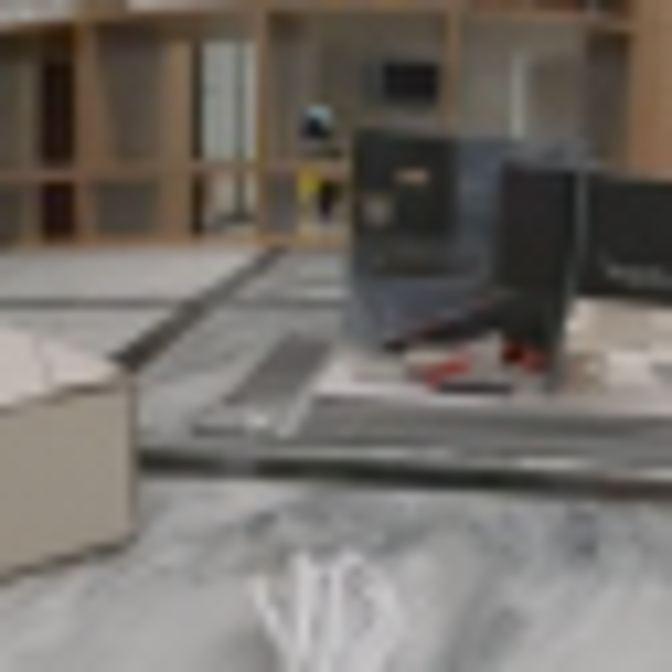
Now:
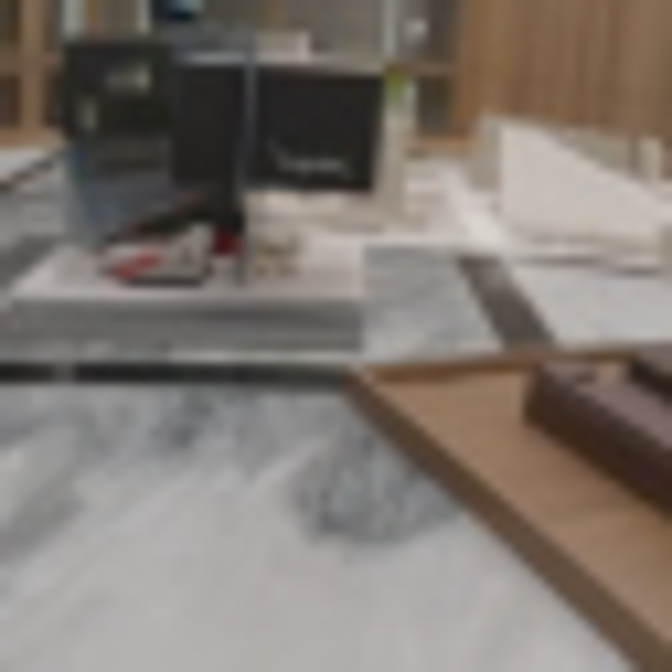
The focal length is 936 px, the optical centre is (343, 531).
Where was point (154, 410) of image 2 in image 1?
[538, 519]
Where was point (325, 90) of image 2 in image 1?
[652, 199]
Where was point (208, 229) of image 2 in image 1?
[500, 338]
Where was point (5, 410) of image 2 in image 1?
[375, 512]
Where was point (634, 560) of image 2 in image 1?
out of view
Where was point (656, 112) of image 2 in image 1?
out of view
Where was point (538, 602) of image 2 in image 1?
out of view
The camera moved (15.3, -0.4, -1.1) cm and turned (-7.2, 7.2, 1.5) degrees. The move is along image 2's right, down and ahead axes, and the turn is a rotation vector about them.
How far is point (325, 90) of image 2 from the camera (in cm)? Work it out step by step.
In image 1: (652, 199)
Lens distortion: too large to triangulate
Estimated depth ≈ 61.8 cm
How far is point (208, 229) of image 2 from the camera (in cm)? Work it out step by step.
In image 1: (500, 338)
Lens distortion: too large to triangulate
Estimated depth ≈ 80.5 cm
